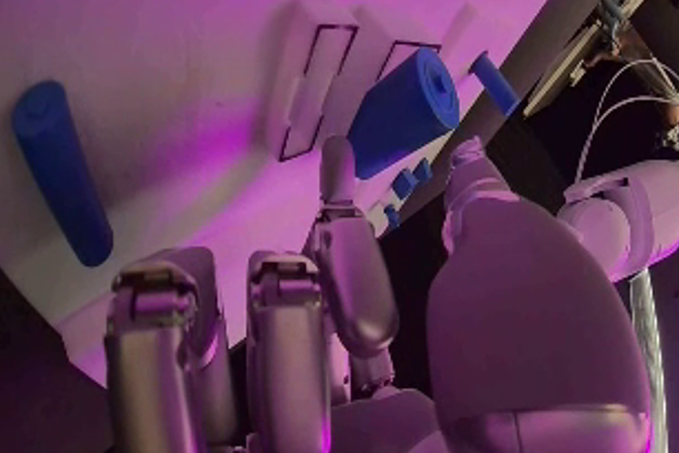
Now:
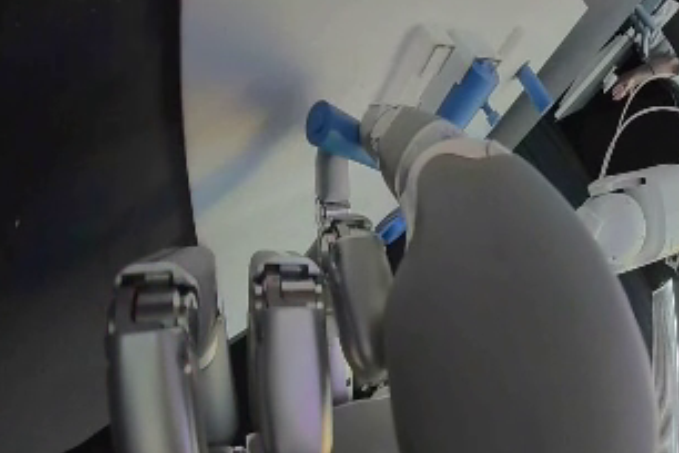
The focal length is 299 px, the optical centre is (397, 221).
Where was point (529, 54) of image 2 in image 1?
[485, 42]
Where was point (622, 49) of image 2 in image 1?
[590, 41]
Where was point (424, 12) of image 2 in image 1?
out of view
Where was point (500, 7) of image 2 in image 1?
out of view
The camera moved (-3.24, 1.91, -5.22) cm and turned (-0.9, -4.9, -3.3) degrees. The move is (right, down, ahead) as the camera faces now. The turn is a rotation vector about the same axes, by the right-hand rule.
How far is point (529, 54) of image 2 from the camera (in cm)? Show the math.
Match in image 1: (485, 42)
Lens distortion: too large to triangulate
Depth by eye ≈ 25.7 cm
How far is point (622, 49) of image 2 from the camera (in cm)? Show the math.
Match in image 1: (590, 41)
Lens distortion: too large to triangulate
Depth by eye ≈ 119.1 cm
